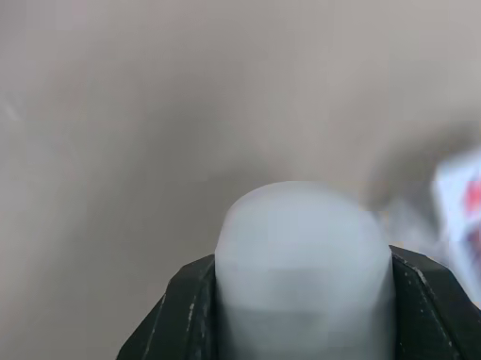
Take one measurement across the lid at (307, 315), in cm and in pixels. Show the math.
Physical span: about 3.8 cm
Edge pixels: (218, 319), (394, 313)
Apparent span = sqrt((394 - 218)^2 + (319 - 313)^2) = 176 px
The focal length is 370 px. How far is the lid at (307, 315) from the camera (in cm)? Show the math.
Depth = focal length * physical span / apparent span = 370 * 3.8 / 176 = 8.0 cm
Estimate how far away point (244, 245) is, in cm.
7.8
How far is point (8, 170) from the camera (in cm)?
11.6
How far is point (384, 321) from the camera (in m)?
0.079
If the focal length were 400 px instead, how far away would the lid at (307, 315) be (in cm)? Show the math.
Depth = focal length * physical span / apparent span = 400 * 3.8 / 176 = 8.6 cm
